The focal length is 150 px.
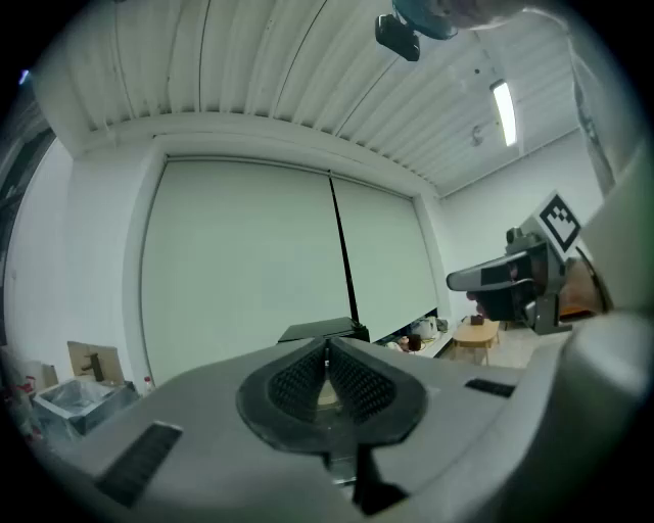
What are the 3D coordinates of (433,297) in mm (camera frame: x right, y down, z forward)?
(1774, 606, 2200)

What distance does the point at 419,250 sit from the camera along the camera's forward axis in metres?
2.28

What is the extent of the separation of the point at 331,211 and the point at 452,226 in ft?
9.52

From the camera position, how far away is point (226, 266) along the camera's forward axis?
1046 mm

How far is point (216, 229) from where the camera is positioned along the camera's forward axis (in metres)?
1.06

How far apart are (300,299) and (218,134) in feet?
5.55

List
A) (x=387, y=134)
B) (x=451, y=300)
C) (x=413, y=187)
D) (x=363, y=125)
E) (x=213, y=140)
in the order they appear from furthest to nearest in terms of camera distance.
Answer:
(x=413, y=187) > (x=451, y=300) > (x=387, y=134) > (x=363, y=125) > (x=213, y=140)

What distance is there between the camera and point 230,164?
3.992 feet

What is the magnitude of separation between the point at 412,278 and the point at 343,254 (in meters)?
1.17

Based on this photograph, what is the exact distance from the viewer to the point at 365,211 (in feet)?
6.12

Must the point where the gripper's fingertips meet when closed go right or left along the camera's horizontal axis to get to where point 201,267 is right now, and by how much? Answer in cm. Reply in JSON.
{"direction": "left", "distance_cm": 91.9}

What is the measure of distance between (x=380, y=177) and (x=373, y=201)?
388mm

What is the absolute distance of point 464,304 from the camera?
7.677ft

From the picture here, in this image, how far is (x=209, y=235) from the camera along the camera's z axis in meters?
1.03

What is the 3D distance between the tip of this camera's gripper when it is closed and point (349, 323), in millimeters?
727

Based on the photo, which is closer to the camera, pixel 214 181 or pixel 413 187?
pixel 214 181

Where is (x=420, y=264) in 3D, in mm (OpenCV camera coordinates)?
(1487, 48, 2202)

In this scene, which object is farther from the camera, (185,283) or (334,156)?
(334,156)

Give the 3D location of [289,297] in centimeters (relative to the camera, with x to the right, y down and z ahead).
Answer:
(-29.3, 30.0, 121.9)

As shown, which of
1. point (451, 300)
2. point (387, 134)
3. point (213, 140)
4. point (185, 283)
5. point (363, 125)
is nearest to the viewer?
point (185, 283)

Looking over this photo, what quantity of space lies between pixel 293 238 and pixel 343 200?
2.661 feet

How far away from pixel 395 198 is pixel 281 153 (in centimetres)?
189.0

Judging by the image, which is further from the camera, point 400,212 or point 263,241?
point 400,212

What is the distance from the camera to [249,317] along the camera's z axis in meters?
1.04

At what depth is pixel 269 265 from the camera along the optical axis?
1202mm

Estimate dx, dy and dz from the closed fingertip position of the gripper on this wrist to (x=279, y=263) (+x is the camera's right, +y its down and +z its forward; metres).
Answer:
(-0.391, -0.036, 1.136)

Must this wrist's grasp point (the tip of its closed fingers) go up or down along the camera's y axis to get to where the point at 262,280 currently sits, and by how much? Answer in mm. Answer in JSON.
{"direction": "down", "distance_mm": 99}
